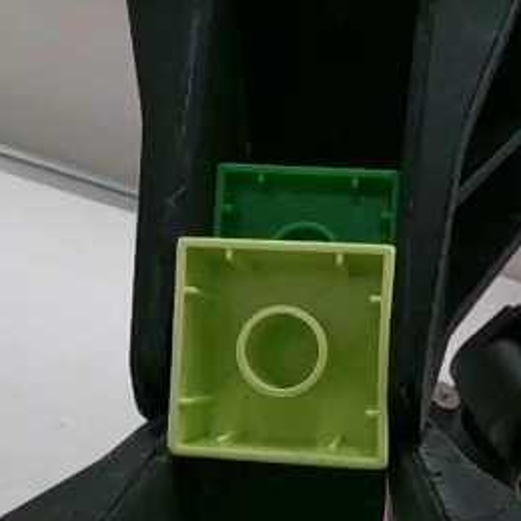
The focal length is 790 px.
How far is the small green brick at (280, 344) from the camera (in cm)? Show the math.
Real size ≈ 3.1 cm
Endpoints: (276, 461), (285, 240)
Size in the image = √((285 - 276)² + (461 - 240)²) = 221 px
Depth = focal length · real size / size in the image = 790 · 3.1 / 221 = 11.1 cm
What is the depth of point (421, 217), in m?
0.115
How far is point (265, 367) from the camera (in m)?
0.116
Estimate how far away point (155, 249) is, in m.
0.119
